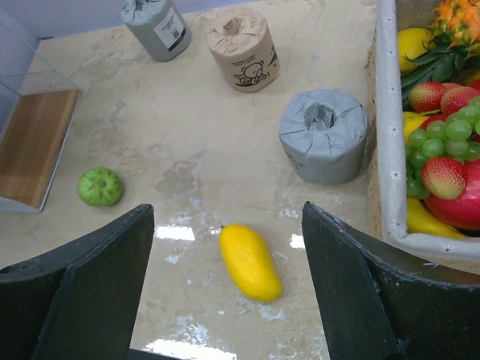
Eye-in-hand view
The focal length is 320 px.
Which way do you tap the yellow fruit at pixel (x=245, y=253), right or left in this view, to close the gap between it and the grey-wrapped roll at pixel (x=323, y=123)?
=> Right.
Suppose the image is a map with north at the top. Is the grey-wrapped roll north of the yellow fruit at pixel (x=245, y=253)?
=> Yes.
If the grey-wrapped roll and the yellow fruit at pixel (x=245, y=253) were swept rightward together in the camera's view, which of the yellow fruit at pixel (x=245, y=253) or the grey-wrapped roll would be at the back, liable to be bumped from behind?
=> The yellow fruit.
